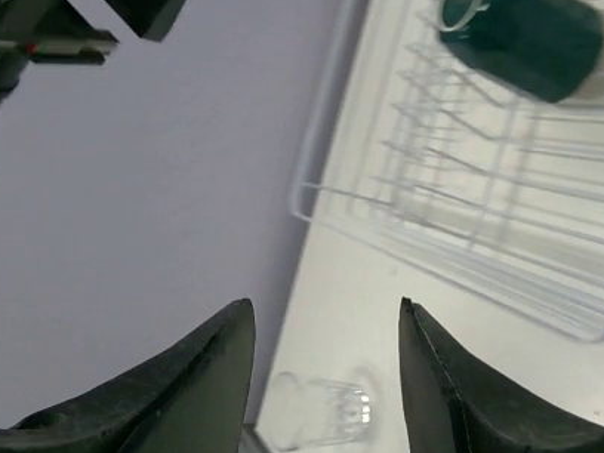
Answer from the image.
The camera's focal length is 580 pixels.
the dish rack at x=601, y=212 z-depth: 44.0 centimetres
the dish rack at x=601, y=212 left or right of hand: right
